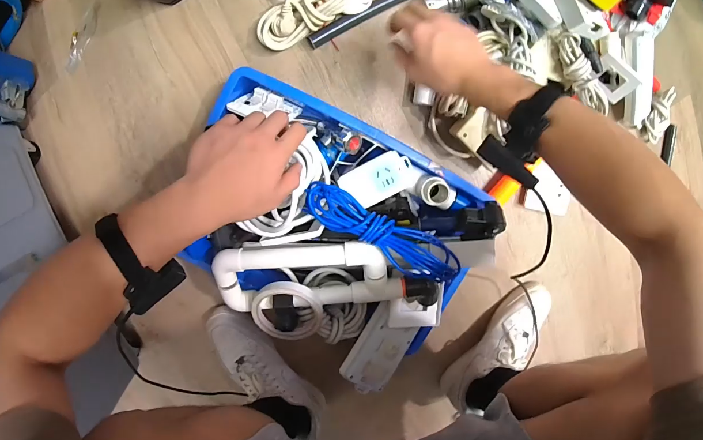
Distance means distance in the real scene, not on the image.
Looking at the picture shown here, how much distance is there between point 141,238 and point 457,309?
554 mm

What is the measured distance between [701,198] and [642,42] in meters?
0.540

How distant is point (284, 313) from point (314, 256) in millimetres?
95

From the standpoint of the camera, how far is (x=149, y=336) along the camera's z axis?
1.993 ft

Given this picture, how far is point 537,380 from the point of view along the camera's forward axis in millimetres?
316

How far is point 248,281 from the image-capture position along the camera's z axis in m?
0.519

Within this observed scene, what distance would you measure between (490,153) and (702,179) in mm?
813

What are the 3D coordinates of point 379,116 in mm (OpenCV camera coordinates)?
(42, -160, 533)

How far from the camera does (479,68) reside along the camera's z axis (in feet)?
1.052

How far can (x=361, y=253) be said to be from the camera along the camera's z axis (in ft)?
1.404

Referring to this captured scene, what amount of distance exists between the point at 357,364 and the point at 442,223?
23.8 centimetres

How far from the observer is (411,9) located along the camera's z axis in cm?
36.4

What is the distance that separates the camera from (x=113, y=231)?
0.830ft

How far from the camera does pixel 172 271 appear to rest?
31.8 centimetres

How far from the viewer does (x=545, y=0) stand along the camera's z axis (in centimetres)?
37.9

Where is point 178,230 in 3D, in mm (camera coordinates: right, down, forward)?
(-153, 8, 285)

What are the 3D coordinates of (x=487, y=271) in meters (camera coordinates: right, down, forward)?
(0.249, 0.094, 0.613)
